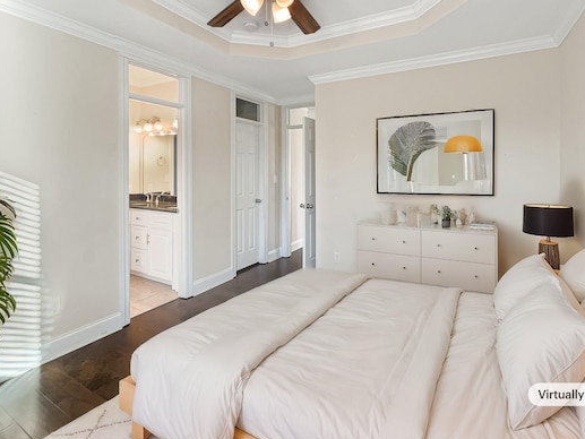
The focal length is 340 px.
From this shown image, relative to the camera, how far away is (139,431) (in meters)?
1.77

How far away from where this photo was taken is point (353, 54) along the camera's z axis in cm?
327

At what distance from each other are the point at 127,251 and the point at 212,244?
113cm

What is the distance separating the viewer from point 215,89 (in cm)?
399

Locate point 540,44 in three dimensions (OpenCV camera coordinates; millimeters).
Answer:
(2178, -1540, 2874)

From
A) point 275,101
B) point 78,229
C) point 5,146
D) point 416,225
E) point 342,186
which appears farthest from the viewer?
point 275,101

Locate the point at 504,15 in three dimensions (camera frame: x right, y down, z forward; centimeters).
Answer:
(159, -153, 244)

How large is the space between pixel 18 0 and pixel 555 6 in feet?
12.2

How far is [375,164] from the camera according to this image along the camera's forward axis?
378 centimetres

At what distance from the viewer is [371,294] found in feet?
7.29

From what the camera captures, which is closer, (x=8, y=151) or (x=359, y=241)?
(x=8, y=151)

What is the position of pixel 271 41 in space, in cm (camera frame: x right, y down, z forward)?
(-21, -174, 322)

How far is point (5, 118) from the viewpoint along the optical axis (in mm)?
2292

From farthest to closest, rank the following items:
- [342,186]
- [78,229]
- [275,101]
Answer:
[275,101] → [342,186] → [78,229]

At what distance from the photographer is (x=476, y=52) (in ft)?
10.2

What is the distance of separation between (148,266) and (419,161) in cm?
342

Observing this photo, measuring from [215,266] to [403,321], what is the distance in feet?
9.37

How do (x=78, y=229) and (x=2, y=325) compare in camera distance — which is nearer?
(x=2, y=325)

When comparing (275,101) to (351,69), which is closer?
(351,69)

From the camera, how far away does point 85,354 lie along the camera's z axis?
2.71 m

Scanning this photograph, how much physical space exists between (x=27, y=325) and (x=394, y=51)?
377 cm

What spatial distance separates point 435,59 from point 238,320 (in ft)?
10.2

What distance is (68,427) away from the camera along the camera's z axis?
1940 mm
